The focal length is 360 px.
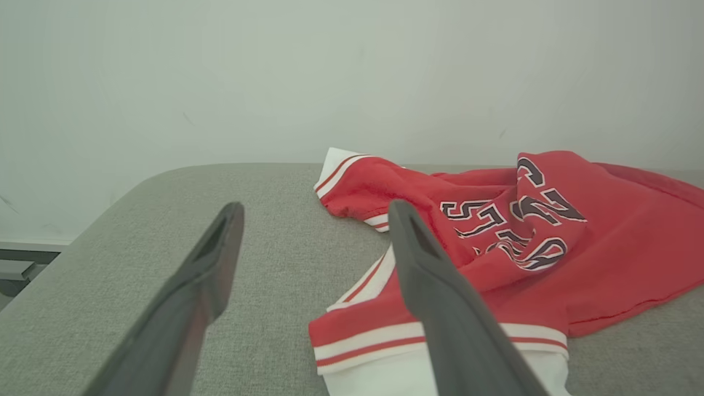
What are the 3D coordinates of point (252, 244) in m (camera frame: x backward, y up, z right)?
(-0.335, -0.045, -0.096)

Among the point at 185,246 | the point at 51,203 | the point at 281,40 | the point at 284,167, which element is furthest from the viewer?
the point at 51,203

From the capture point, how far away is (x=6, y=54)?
59.8 centimetres

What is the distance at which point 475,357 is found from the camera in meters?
0.07

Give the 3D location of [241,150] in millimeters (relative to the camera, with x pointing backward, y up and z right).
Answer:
(-705, 98, -225)

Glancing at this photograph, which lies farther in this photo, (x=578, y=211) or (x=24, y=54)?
(x=24, y=54)

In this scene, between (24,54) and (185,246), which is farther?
(24,54)

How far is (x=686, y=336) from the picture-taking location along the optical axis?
10.35 inches

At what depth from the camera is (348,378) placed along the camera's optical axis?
221 millimetres

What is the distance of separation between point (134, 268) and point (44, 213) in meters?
0.70

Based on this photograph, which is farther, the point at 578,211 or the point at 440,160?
the point at 440,160

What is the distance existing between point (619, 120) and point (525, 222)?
0.54 meters

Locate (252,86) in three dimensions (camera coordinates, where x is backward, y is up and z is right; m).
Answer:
(-0.650, 0.210, -0.185)

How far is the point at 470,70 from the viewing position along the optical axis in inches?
25.83

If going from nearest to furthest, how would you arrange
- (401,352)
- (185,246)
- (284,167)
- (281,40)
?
1. (401,352)
2. (185,246)
3. (284,167)
4. (281,40)

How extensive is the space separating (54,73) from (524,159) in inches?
32.20

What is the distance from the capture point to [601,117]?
2.305 feet

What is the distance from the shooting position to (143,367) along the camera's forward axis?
0.06m

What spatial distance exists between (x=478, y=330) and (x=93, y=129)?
2.748 feet

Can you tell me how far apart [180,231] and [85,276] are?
95 millimetres

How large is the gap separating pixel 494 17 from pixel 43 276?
724mm

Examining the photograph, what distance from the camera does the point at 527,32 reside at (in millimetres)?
630

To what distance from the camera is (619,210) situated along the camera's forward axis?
0.37 m
